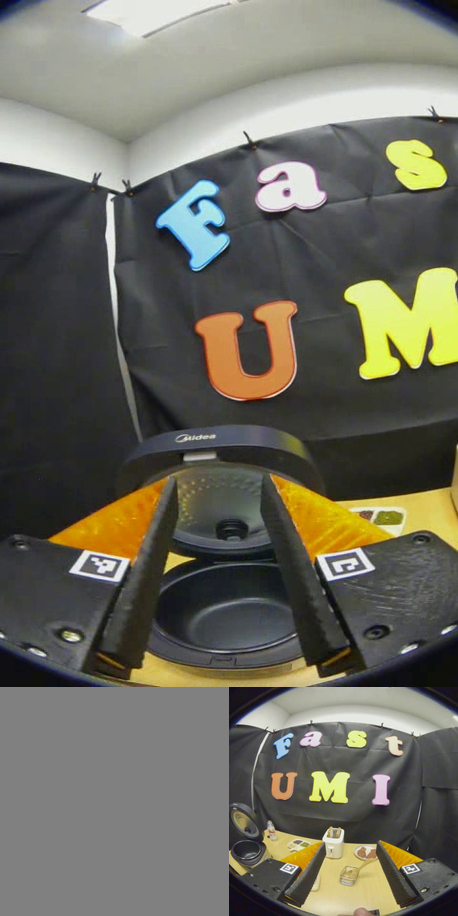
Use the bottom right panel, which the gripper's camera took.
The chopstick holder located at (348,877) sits 33.2cm from the camera.
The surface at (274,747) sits 84.7cm from the camera.
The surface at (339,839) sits 59.2cm from the camera.
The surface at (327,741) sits 89.1cm from the camera.
